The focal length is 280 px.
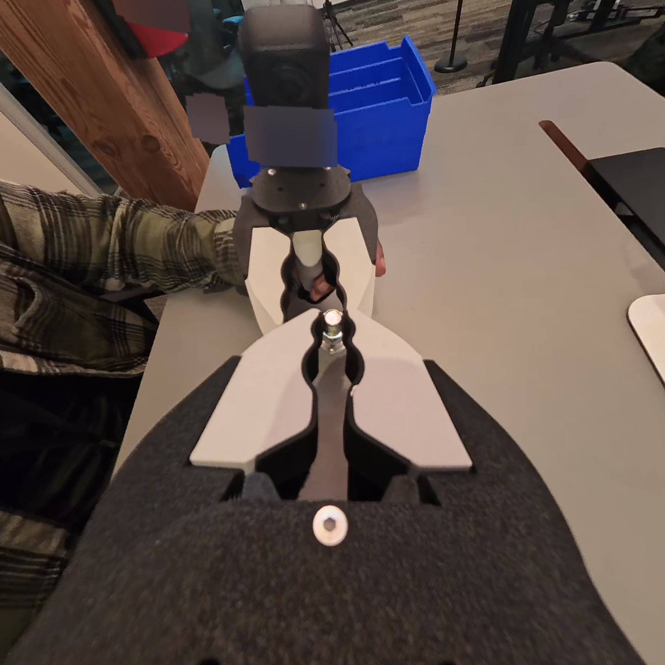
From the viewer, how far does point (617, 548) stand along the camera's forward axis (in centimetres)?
19.3

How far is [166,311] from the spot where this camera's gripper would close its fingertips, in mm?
327

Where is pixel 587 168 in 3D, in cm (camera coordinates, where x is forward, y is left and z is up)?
(38.5, -35.3, 22.7)

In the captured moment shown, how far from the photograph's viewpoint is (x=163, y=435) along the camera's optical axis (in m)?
0.068

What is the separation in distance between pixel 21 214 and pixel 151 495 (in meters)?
0.431

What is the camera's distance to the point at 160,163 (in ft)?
2.071

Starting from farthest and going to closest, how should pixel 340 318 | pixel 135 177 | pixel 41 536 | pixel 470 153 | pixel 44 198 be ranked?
1. pixel 135 177
2. pixel 470 153
3. pixel 44 198
4. pixel 41 536
5. pixel 340 318

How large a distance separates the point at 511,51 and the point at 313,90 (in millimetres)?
1218

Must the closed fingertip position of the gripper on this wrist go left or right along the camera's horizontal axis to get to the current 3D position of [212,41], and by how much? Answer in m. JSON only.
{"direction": "left", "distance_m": 0.804}

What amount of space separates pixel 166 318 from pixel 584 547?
1.538 feet

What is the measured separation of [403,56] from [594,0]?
3.206 metres

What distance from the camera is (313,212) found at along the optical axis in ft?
0.642

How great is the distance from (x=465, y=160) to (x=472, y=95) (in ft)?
0.679

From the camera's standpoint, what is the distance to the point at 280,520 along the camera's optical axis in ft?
0.163

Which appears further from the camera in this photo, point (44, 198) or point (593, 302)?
point (44, 198)

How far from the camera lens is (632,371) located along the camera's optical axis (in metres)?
0.246

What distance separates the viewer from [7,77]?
239.6cm

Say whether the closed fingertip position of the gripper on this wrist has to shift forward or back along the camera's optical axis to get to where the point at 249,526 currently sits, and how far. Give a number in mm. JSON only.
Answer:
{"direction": "back", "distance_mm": 95}

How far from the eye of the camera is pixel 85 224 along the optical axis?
34.7 centimetres

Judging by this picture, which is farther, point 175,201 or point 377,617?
point 175,201

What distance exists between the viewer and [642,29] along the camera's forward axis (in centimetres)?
199.7

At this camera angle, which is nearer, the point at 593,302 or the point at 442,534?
the point at 442,534

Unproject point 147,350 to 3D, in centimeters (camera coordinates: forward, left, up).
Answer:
(43.8, 29.0, -2.9)

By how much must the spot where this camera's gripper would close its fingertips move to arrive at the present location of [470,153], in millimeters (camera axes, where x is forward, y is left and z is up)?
(293, -216, 270)

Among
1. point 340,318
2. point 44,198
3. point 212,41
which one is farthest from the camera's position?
point 212,41

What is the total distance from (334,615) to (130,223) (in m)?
0.450

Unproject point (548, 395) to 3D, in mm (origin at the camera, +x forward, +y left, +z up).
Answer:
(249, -192, -56)
